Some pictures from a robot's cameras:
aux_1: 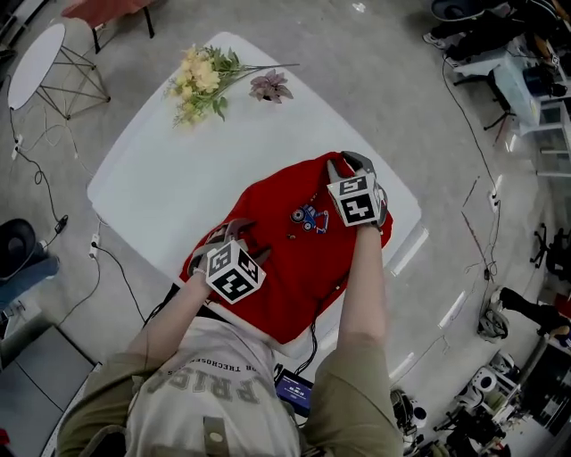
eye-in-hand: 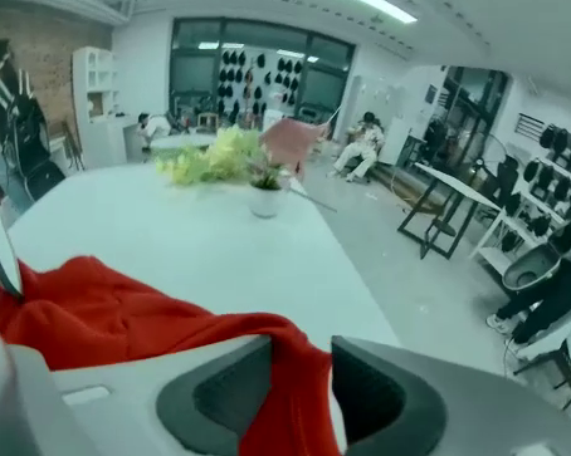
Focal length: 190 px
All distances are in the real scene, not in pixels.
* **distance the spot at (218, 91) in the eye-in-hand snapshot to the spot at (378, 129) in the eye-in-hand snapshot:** 314 centimetres
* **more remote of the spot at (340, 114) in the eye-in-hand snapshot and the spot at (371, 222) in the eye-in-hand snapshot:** the spot at (340, 114) in the eye-in-hand snapshot
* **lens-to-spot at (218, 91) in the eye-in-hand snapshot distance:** 331 centimetres
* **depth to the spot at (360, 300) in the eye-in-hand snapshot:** 18 centimetres
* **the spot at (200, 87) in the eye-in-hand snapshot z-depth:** 320 centimetres
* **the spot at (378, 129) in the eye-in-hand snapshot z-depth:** 303 centimetres
